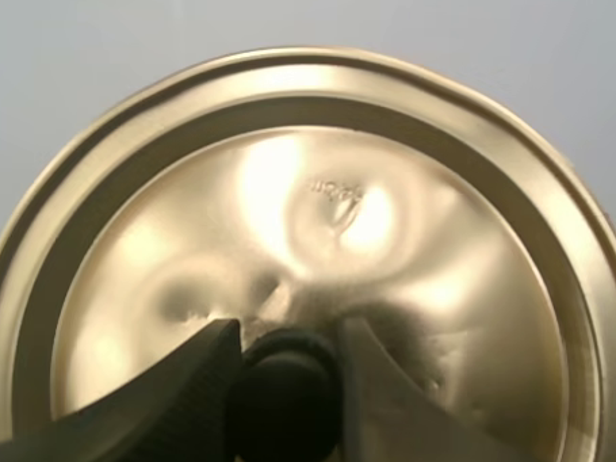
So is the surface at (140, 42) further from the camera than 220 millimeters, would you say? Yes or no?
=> Yes.
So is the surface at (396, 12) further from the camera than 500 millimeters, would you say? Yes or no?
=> No.
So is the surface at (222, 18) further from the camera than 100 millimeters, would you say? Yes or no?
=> Yes.
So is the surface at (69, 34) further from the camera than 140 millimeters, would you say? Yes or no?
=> Yes.
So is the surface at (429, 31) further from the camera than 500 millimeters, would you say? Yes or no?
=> No.
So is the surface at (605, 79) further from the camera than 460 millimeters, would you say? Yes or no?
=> No.
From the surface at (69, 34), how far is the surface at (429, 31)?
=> 209 millimeters.
